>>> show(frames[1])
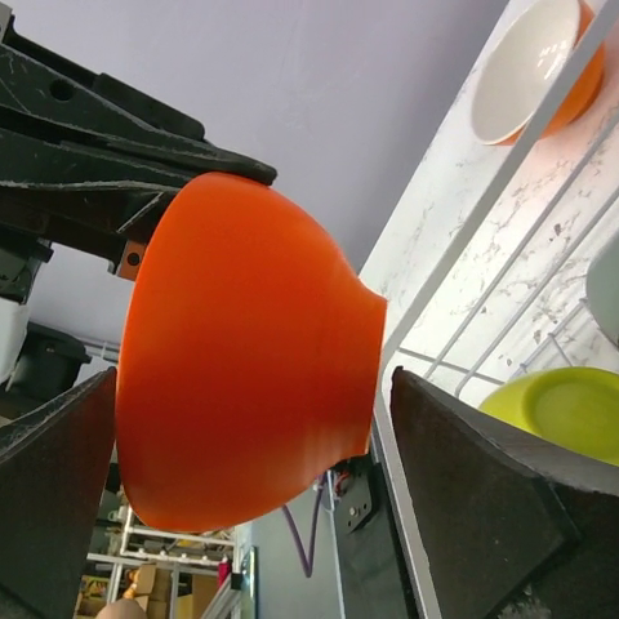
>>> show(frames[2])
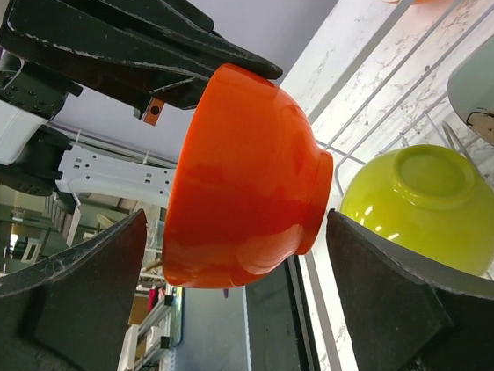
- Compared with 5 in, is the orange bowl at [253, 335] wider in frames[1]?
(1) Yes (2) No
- (2)
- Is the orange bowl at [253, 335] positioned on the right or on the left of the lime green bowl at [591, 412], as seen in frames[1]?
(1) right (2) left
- (2)
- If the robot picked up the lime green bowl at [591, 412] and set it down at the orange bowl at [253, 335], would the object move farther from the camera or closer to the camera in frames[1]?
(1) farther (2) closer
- (2)
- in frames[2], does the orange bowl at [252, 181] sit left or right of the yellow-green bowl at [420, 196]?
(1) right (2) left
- (2)
